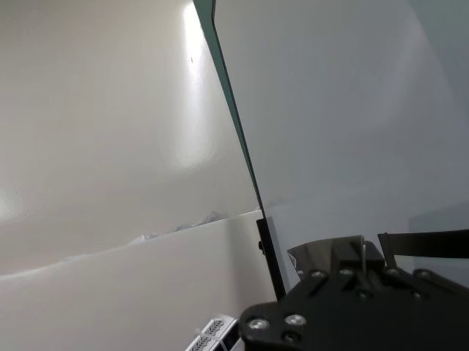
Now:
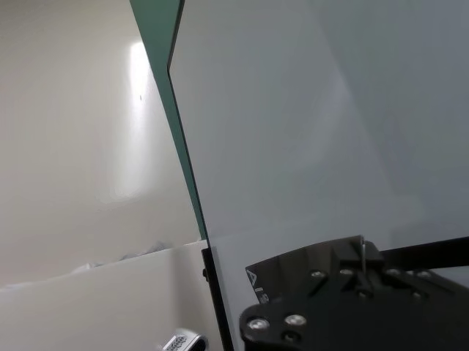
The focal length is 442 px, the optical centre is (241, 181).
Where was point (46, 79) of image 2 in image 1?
[98, 46]
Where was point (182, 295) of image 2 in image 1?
[238, 267]
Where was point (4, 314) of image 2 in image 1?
[60, 286]
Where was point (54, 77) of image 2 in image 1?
[105, 44]
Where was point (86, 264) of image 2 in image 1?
[142, 235]
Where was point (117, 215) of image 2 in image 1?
[172, 184]
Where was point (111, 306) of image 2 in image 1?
[166, 278]
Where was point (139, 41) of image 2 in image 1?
[190, 0]
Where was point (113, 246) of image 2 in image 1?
[170, 216]
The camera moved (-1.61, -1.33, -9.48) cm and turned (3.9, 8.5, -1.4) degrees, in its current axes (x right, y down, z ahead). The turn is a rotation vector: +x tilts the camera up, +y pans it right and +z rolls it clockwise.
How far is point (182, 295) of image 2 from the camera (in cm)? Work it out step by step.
Same point in image 1: (238, 267)
Lens distortion: small
With the camera's turn undone = (238, 267) rotated by (-3.9, -8.5, 1.4) degrees = (169, 299)
Shift in x = 169 − 182 = -13 px
Pixels from centre = 169 − 241 = -72 px
Depth = (focal length × move right − pixels from centre × move ahead) ÷ shift = (442 × (-1.61) − (-72) × (-9.48)) ÷ (-13) = (-711.62 − 682.56) ÷ (-13) = -1394.18 ÷ (-13) = 107.2 cm
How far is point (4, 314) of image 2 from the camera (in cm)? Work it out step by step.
Same point in image 1: (60, 286)
Lens distortion: small
With the camera's turn undone = (60, 286) rotated by (-3.9, -8.5, 1.4) degrees = (-30, 322)
Shift in x = -30 − 4 = -34 px
Pixels from centre = -30 − 241 = -271 px
Depth = (focal length × move right − pixels from centre × move ahead) ÷ shift = (442 × (-1.61) − (-271) × (-9.48)) ÷ (-34) = (-711.62 − 2569.08) ÷ (-34) = -3280.7 ÷ (-34) = 96.5 cm
